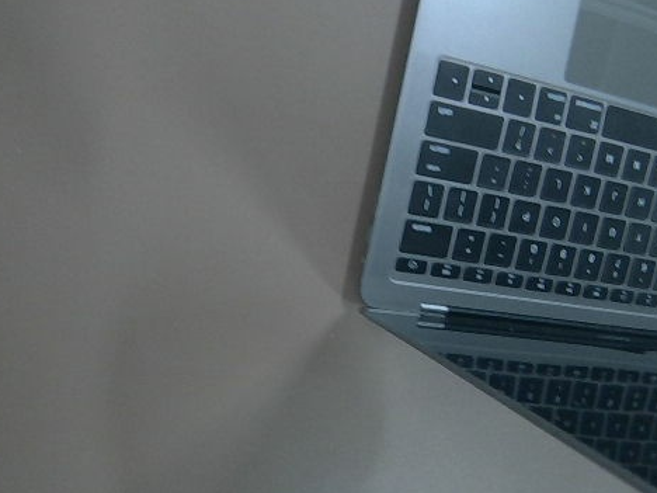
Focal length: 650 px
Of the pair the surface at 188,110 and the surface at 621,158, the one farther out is the surface at 621,158.
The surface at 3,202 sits 24.8 cm from the camera.
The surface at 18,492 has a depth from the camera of 26.9 cm.
